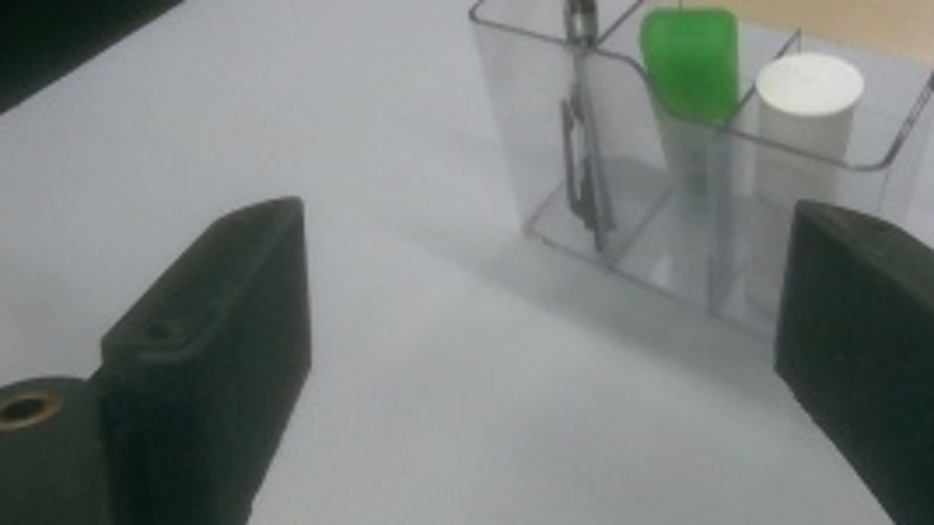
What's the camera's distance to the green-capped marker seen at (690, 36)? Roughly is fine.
approximately 19 cm
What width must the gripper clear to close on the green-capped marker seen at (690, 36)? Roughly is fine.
approximately 2 cm
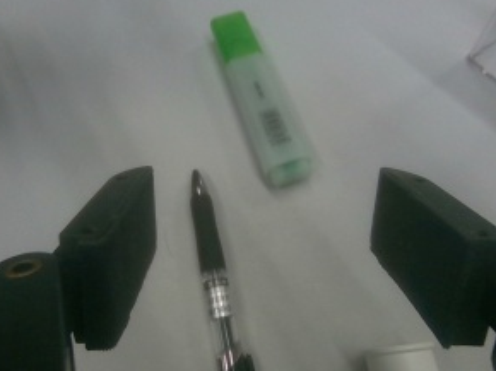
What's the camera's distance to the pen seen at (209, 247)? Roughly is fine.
approximately 17 cm
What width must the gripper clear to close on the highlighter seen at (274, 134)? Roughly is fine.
approximately 3 cm
